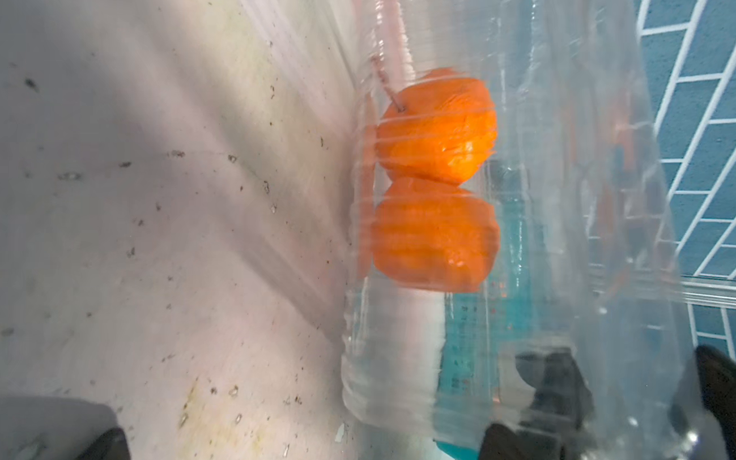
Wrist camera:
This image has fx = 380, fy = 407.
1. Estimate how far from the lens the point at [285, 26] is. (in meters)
~0.142 m
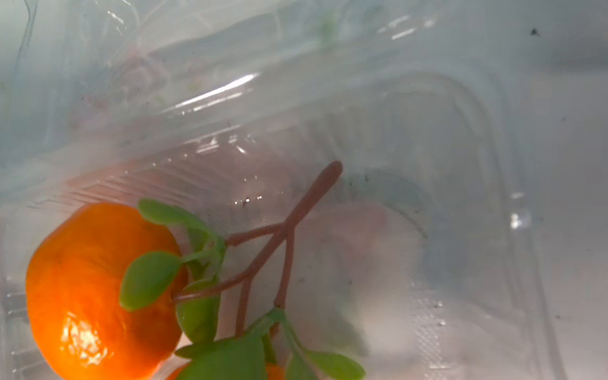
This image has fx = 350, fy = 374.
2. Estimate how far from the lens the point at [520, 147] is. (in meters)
~0.138 m
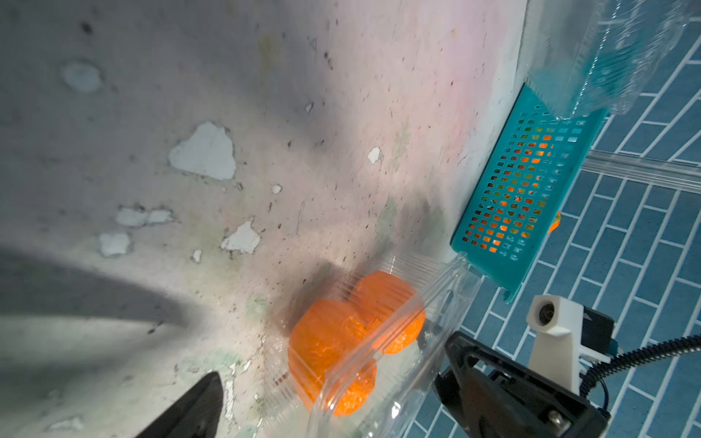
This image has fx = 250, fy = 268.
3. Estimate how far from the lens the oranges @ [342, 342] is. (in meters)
~0.142 m
